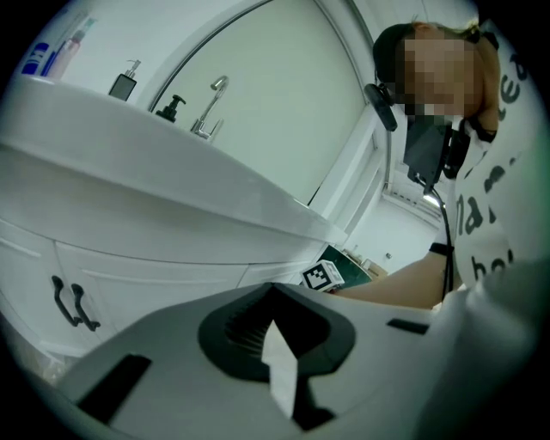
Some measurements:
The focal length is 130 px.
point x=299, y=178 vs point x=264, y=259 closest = point x=264, y=259
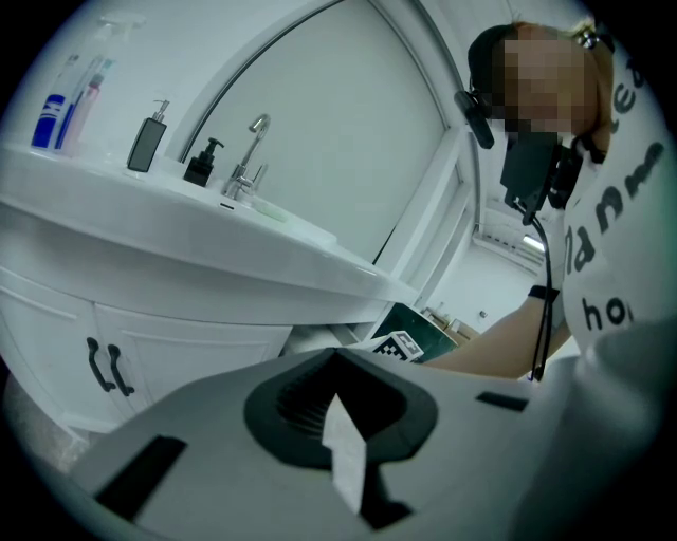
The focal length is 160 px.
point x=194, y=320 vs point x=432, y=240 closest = point x=194, y=320
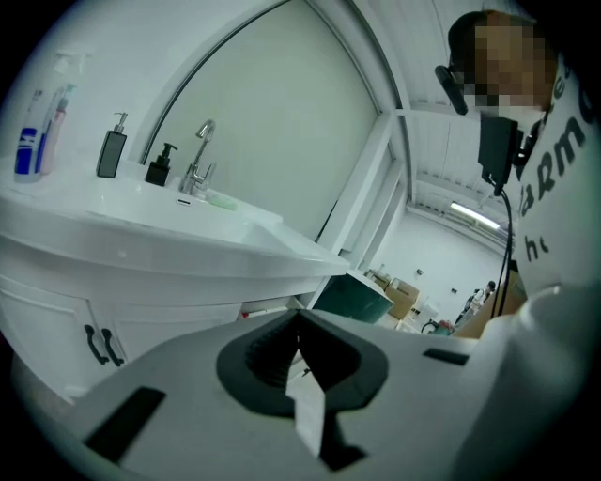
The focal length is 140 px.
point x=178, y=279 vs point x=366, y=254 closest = point x=178, y=279
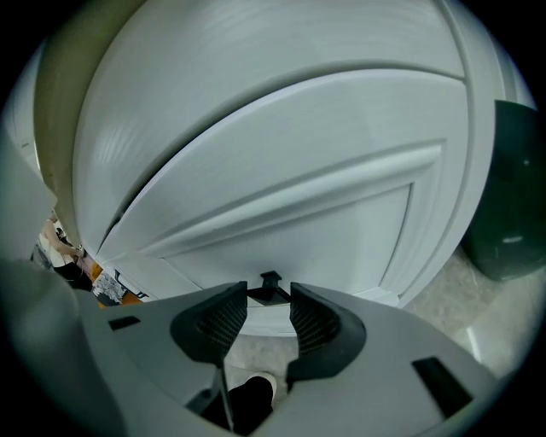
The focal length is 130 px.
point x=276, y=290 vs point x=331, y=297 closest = point x=331, y=297
